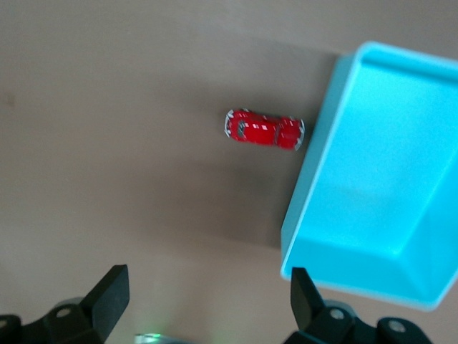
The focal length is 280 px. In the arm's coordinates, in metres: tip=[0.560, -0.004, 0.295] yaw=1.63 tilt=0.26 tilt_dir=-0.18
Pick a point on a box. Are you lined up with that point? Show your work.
Box: at (379, 186)
Going straight down, the gripper lands at: (233, 143)
Gap right in the image ≈ 0.239 m
Gap up in the image ≈ -0.070 m
Image right, in the arm's axes = (cos(yaw), sin(yaw)) = (cos(1.63), sin(1.63)) = (-0.059, 0.998)
Image up, in the arm's axes = (-sin(yaw), cos(yaw)) = (-0.998, -0.059)
Move = gap right × image right + gap up × image up = 0.239 × (-0.059, 0.998) + (-0.070) × (-0.998, -0.059) = (0.056, 0.243) m
New position = tip + move = (0.560, -0.004) + (0.056, 0.243) = (0.616, 0.239) m
Distance to move = √(0.056² + 0.243²) = 0.249 m
Lined up (within 0.02 m)? 0.249 ≥ 0.02, so no
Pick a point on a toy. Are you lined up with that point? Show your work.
Toy: at (265, 129)
Going straight down, the gripper lands at: (233, 143)
Gap right in the image ≈ 0.046 m
Gap up in the image ≈ 0.031 m
Image right, in the arm's axes = (cos(yaw), sin(yaw)) = (cos(1.63), sin(1.63)) = (-0.059, 0.998)
Image up, in the arm's axes = (-sin(yaw), cos(yaw)) = (-0.998, -0.059)
Move = gap right × image right + gap up × image up = 0.046 × (-0.059, 0.998) + 0.031 × (-0.998, -0.059) = (-0.034, 0.044) m
New position = tip + move = (0.560, -0.004) + (-0.034, 0.044) = (0.526, 0.040) m
Distance to move = √((-0.034)² + 0.044²) = 0.056 m
Lined up (within 0.02 m)? 0.056 ≥ 0.02, so no
